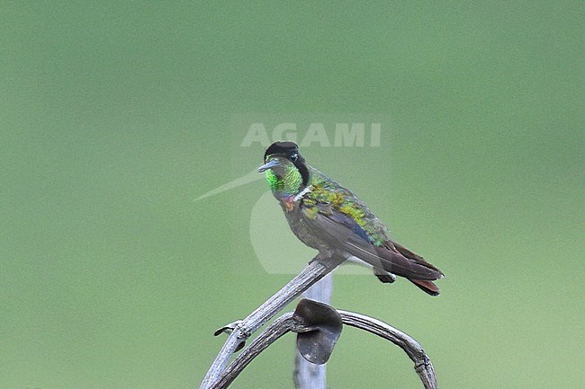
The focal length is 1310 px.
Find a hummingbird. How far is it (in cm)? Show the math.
Pixel: (339, 219)
Endpoints: (264, 160), (436, 295)
Span in the image = √((436 − 264)² + (295 − 160)²) = 219 px
Actual span ≈ 8.8 cm
Distance from the camera = focal length × actual span / span in the image = 1310 × 8.8 / 219 = 52.6 cm
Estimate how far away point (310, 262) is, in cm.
52.9
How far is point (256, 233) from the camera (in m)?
0.546
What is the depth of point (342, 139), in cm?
55.5
